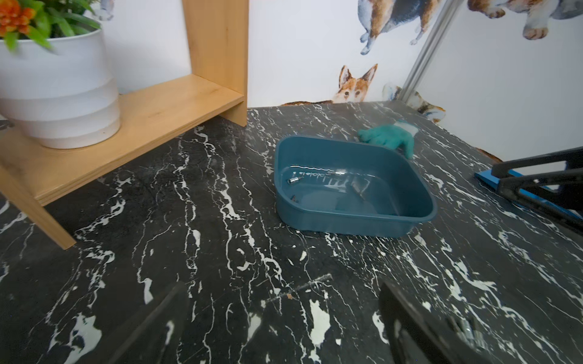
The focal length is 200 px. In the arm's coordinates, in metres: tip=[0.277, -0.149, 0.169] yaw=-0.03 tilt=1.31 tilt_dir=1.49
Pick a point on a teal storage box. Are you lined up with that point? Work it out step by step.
Teal storage box: at (351, 188)
Where the gripper would land if lowered straight down: (259, 358)
Error right in the image ≈ 0.151 m
Error up in the image ≈ 0.236 m
Image right, in the arm's axes = (cos(yaw), sin(yaw)) = (cos(-0.03), sin(-0.03)) = (1.000, -0.030)
Image up, in the arm's axes = (-sin(yaw), cos(yaw)) = (0.030, 1.000)
Move = error right × image right + error up × image up = 0.151 × (1.000, -0.030) + 0.236 × (0.030, 1.000) = (0.158, 0.231) m
New position = tip + move = (0.277, -0.149) + (0.158, 0.231) = (0.435, 0.082) m
Distance to move = √(0.158² + 0.231²) = 0.280 m
Lined up (within 0.02 m)? 0.280 ≥ 0.02, so no
